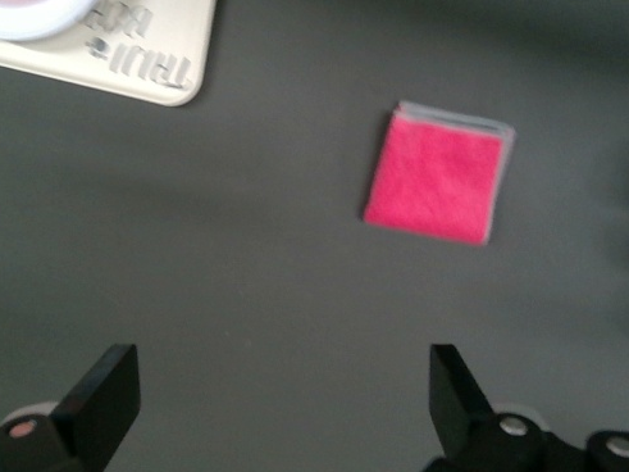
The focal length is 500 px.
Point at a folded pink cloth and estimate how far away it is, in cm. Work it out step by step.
Location: (438, 176)
Endpoints: (423, 234), (456, 113)
Size in pixels = √((456 − 423)² + (234 − 113)²) = 125 px
True size ≈ 12.1 cm
Distance = focal length × true size ÷ size in pixels = 500 × 12.1 ÷ 125 = 48.4 cm
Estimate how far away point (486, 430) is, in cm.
10.4
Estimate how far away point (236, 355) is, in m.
0.556
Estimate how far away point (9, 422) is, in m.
0.106
